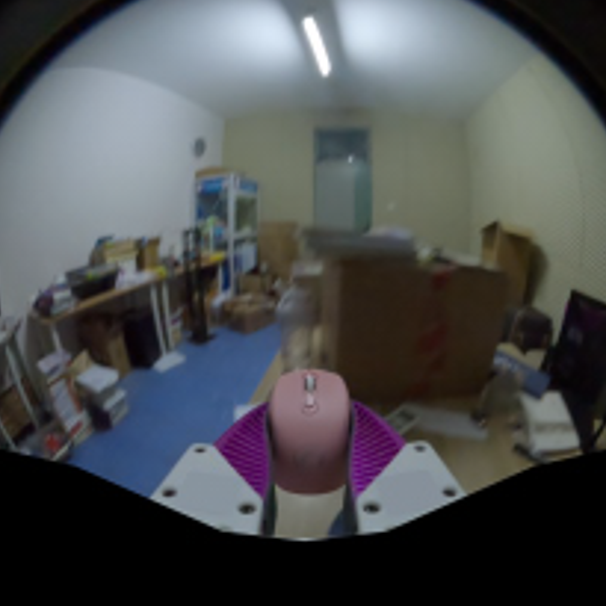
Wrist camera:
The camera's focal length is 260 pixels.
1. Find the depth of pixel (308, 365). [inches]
Pixel (308, 365) sits about 26.2 in away.
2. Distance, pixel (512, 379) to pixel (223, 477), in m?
~0.717 m
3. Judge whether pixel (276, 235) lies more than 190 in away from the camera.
no
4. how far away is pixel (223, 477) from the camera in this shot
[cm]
Maybe 7.7 cm.
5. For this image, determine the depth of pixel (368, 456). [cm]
Maybe 9.2 cm.
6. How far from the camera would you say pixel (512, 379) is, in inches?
It's about 18.9 in away.
